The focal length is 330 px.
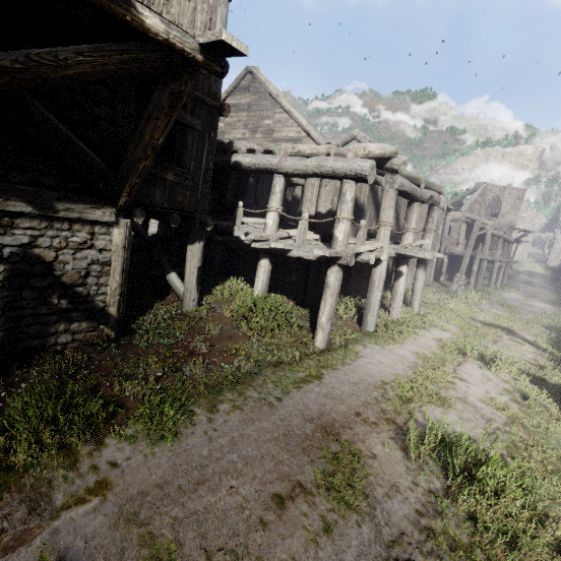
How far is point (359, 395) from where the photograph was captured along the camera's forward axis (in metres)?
6.28

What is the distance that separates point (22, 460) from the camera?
163 inches

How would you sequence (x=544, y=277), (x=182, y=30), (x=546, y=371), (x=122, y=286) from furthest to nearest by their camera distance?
(x=544, y=277), (x=546, y=371), (x=122, y=286), (x=182, y=30)

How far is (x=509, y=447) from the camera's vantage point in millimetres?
5640

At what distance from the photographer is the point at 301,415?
5563 mm

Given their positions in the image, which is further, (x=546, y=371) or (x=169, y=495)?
(x=546, y=371)

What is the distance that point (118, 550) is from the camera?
325 centimetres

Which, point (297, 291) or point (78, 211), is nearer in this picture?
point (78, 211)

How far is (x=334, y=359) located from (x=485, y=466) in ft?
12.0

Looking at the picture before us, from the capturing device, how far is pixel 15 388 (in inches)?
211

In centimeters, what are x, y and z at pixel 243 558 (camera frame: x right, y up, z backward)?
(-37, -278, -337)

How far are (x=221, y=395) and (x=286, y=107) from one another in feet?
34.8

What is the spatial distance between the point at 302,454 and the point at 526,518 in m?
3.08

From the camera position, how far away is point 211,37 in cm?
432

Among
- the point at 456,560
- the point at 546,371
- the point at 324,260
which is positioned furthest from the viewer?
the point at 546,371

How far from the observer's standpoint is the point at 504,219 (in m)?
41.8

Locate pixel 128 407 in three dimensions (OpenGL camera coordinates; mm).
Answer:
(-2442, -2027, -5371)

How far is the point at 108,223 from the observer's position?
6542 mm

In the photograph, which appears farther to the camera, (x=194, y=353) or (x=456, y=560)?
(x=194, y=353)

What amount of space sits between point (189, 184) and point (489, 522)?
817 centimetres

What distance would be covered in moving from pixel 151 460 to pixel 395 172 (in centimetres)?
941

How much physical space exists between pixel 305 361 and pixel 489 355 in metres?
5.77

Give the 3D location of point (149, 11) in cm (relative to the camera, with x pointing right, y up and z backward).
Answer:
(-165, 340, -402)
